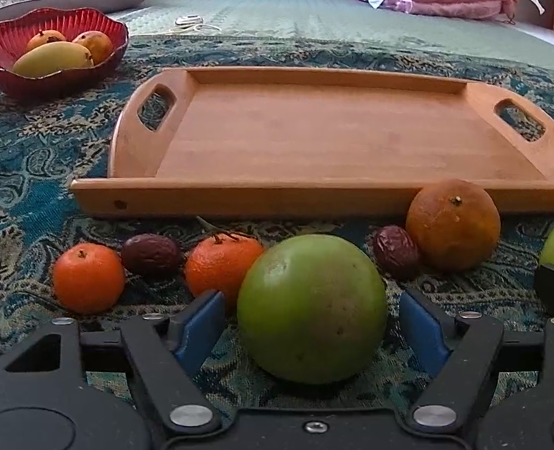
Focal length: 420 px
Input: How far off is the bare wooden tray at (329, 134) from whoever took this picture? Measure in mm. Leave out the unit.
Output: 332
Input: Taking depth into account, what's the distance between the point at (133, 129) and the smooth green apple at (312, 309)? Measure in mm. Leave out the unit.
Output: 211
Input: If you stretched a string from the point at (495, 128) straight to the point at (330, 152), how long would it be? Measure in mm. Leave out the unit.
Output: 184
